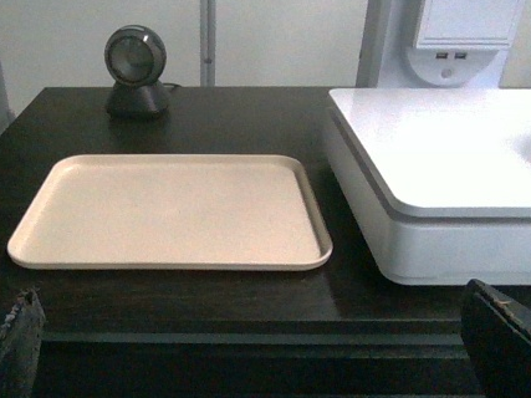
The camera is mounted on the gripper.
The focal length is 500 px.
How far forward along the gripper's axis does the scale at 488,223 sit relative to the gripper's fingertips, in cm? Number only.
24.0
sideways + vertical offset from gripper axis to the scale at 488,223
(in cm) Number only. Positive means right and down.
(20.9, 13.7)
